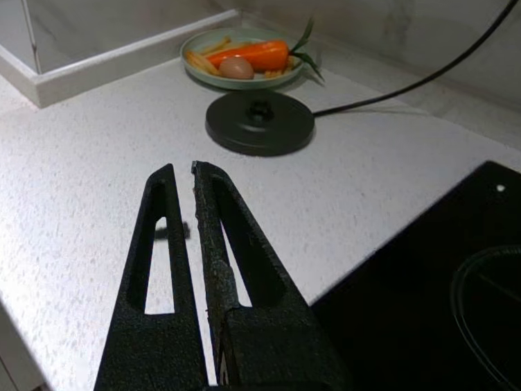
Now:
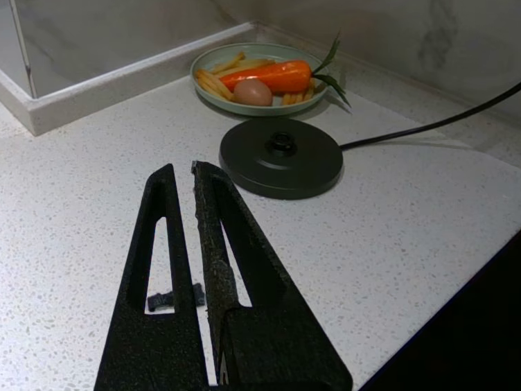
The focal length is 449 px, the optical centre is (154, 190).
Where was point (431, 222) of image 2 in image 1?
[389, 173]
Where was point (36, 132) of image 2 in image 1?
[41, 105]
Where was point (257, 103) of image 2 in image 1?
[240, 77]
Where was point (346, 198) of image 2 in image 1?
[316, 155]
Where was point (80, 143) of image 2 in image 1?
[80, 114]
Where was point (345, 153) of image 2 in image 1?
[317, 119]
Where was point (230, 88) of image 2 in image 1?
[216, 65]
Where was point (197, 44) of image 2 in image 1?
[187, 28]
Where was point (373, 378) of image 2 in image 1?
[330, 288]
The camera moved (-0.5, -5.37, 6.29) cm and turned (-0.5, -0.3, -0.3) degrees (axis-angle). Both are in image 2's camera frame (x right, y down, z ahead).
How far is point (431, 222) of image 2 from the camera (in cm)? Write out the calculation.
Match in image 1: (389, 173)
Lens distortion: small
Without the rotation = (389, 173) rotated by (0.5, 0.3, 0.3) degrees = (392, 170)
Disparity in y = 170 - 222 = -52 px
Pixels from centre = 170 - 190 = -20 px
Depth = (focal length * move down - pixels from centre * move ahead) / disparity = (449 * (-5.37) - (-20) * 6.29) / (-52) = (-2411.13 - (-125.8)) / (-52) = -2285.33 / (-52) = 43.9 cm
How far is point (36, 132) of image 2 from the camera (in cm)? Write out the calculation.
Match in image 1: (41, 105)
Lens distortion: small
Without the rotation = (41, 105) rotated by (0.5, 0.3, 0.3) degrees = (44, 100)
Disparity in y = 100 - 132 = -32 px
Pixels from centre = 100 - 190 = -90 px
Depth = (focal length * move down - pixels from centre * move ahead) / disparity = (449 * (-5.37) - (-90) * 6.29) / (-32) = (-2411.13 - (-566.1)) / (-32) = -1845.03 / (-32) = 57.7 cm
